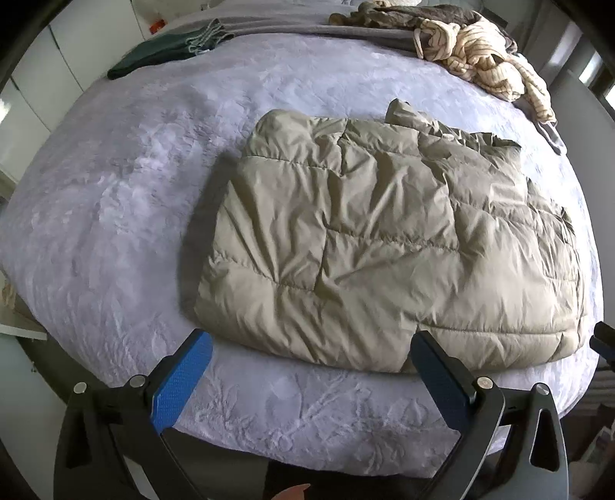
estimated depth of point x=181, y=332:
21 centimetres.
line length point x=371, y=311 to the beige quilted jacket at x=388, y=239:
6 centimetres.
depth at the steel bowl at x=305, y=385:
Steel bowl not visible.
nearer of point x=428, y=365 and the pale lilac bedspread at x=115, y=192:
Point x=428, y=365.
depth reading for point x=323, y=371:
21 centimetres.
